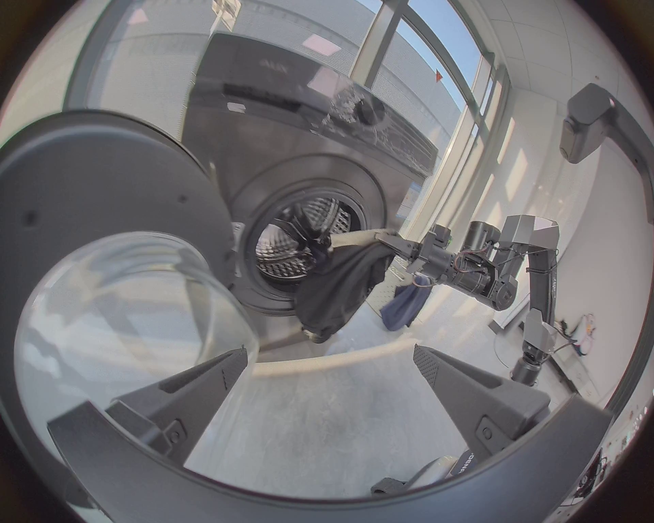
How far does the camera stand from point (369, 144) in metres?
0.308

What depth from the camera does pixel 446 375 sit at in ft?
0.212

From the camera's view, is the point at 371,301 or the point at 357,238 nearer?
the point at 357,238

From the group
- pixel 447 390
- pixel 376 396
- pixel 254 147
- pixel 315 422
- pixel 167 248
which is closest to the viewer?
pixel 447 390

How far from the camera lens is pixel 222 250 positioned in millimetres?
239

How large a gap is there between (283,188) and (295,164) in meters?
0.048

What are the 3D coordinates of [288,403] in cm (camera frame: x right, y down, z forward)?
(-13.1, 48.5, 49.0)

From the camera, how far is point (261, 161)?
251 mm

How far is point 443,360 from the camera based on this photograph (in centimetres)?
7.2

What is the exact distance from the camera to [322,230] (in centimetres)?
80.0

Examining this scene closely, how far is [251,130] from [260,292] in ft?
1.166

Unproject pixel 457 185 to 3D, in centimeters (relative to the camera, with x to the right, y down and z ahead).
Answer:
(155.3, -89.5, 170.7)

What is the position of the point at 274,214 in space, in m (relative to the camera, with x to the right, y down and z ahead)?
(-0.100, -0.089, 0.321)

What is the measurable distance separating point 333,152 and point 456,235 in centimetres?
244.0

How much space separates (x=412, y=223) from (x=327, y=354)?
1.877 metres

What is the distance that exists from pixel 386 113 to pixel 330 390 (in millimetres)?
847

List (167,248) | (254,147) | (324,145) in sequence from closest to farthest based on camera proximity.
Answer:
(167,248) → (254,147) → (324,145)

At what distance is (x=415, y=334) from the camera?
967mm

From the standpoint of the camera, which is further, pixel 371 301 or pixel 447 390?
pixel 371 301

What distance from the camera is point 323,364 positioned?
660 mm

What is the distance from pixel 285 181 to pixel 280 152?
0.183ft

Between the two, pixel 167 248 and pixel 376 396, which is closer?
pixel 167 248

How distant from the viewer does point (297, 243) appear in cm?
76.7
